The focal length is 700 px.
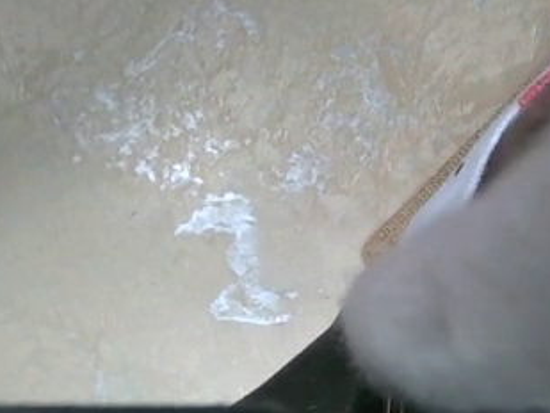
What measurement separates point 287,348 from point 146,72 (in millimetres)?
126

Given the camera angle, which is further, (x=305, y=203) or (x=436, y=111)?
(x=305, y=203)

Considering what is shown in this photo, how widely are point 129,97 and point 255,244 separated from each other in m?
0.076

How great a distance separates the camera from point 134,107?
0.940 ft

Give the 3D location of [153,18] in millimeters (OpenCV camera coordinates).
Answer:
(-45, -71, 275)

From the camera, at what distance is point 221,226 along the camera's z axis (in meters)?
0.292

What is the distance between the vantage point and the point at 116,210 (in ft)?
0.986

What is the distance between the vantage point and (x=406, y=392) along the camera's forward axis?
84 mm

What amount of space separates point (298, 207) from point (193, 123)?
2.06 inches

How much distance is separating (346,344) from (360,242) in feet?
0.599

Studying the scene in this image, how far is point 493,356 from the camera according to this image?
9.3 cm

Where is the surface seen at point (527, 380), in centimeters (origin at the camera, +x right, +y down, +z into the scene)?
(3.5, 2.4, 9.3)

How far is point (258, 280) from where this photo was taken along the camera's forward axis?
0.968 ft

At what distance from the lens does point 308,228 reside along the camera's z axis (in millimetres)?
285

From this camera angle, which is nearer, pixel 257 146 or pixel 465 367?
pixel 465 367

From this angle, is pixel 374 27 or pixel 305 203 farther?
pixel 305 203

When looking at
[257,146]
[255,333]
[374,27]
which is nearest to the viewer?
[374,27]

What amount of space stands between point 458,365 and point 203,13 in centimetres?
21.0

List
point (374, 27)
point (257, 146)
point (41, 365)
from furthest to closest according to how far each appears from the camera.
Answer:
point (41, 365) → point (257, 146) → point (374, 27)

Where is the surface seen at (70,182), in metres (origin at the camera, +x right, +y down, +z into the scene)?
(-0.081, -0.010, 0.301)

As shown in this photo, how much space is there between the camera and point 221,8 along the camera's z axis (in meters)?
0.269

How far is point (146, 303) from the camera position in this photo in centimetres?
30.9

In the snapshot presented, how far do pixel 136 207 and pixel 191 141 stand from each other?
0.037 meters
